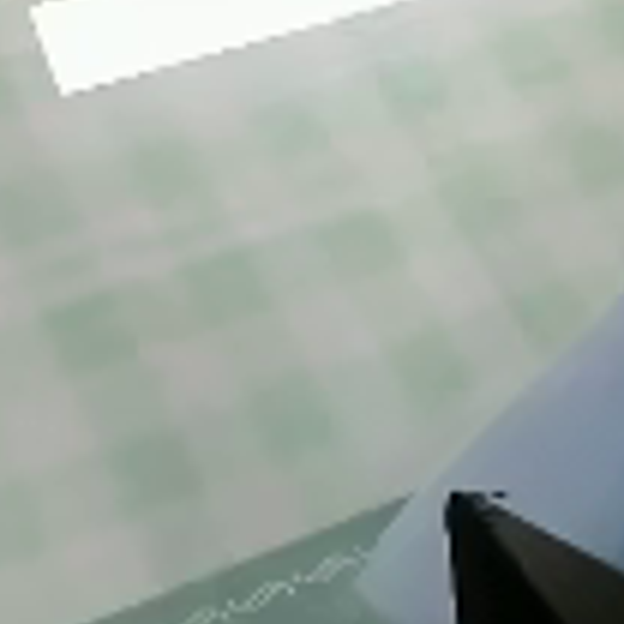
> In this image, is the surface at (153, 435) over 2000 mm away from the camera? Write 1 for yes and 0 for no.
0
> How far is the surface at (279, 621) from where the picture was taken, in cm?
66.3 cm
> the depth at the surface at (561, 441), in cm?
73.6 cm
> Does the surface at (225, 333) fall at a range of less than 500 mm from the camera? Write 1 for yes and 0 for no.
0
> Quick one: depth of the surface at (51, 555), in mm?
655 mm
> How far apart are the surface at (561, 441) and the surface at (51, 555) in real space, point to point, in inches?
10.3 in
